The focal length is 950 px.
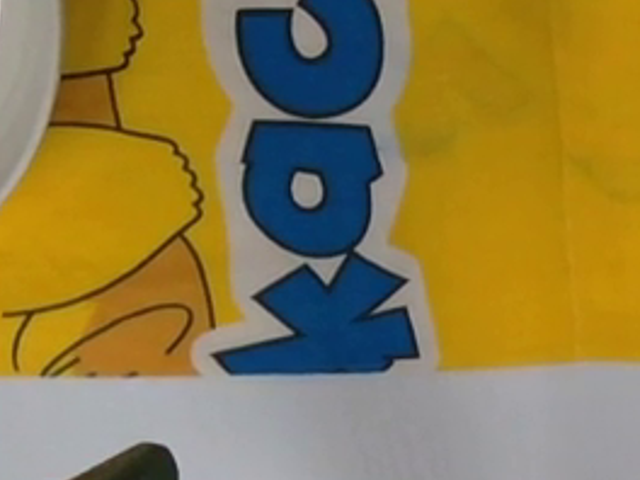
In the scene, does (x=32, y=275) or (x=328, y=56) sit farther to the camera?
(x=32, y=275)

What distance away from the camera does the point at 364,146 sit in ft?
0.974

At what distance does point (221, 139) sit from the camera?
1.010ft

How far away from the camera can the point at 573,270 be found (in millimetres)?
295

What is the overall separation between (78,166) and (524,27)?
0.150m

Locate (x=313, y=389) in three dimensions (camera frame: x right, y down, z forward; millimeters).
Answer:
(-2, 53, 338)

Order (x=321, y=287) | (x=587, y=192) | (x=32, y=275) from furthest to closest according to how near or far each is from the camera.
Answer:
(x=32, y=275), (x=321, y=287), (x=587, y=192)

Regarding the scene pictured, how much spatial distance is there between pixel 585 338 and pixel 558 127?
7.2 cm

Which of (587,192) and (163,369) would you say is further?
(163,369)

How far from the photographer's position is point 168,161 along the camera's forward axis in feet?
1.037

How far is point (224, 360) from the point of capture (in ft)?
1.125

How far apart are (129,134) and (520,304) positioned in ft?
0.444

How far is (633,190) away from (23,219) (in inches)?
7.97

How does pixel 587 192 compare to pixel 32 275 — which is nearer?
pixel 587 192

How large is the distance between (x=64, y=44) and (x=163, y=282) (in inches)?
3.22

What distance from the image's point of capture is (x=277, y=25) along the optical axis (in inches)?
11.42

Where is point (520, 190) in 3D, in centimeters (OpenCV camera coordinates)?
(6.1, -1.5, 28.9)

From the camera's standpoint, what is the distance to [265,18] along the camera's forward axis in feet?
0.951

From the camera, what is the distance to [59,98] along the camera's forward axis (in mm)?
317

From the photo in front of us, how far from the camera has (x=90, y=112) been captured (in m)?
0.316

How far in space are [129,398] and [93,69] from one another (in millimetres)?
122

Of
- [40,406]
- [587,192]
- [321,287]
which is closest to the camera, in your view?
[587,192]

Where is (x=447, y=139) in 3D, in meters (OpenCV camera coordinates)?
(0.039, -0.030, 0.288)
